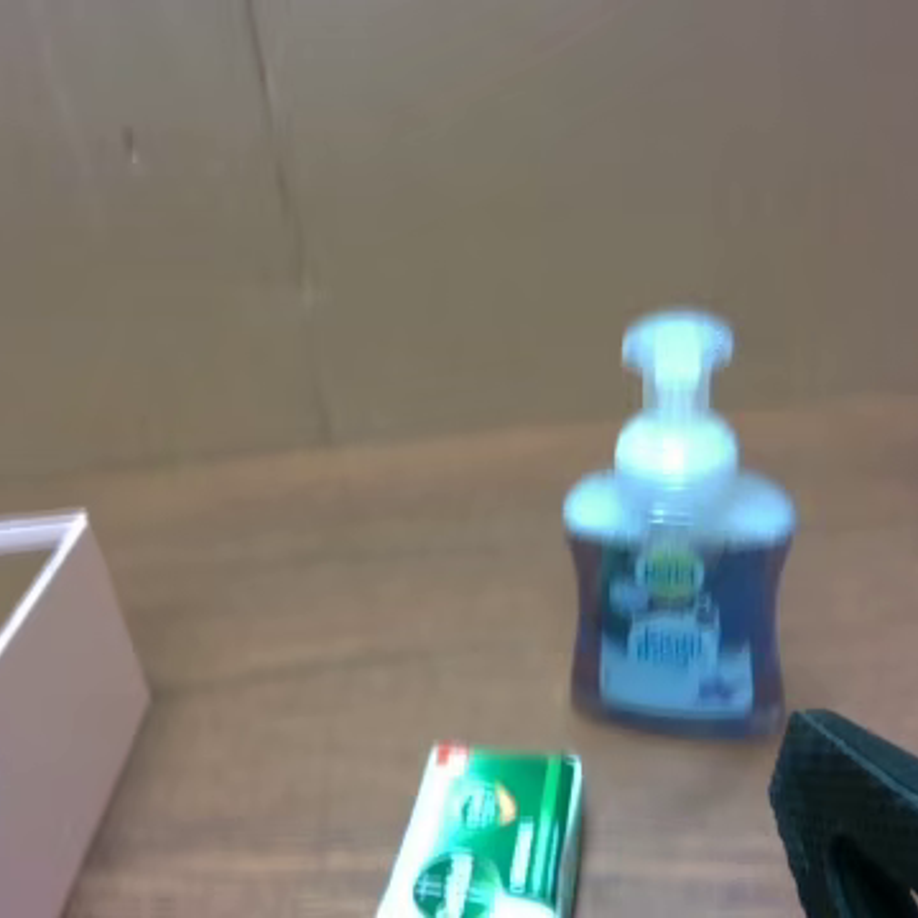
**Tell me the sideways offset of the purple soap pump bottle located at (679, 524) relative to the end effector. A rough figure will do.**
Right 10 cm

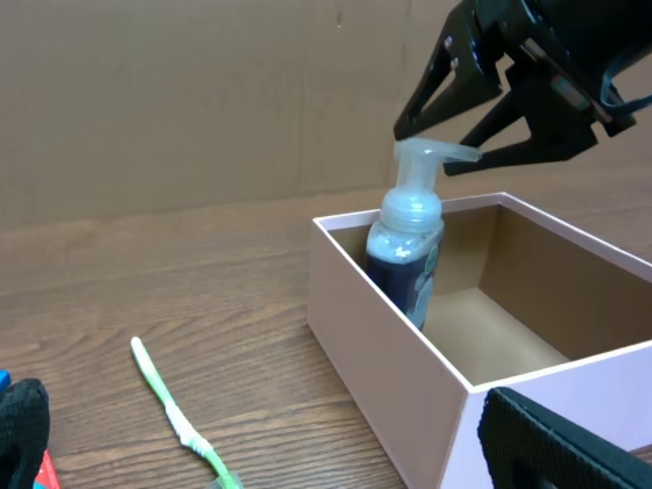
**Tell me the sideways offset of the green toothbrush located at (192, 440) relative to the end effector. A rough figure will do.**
Left 5 cm

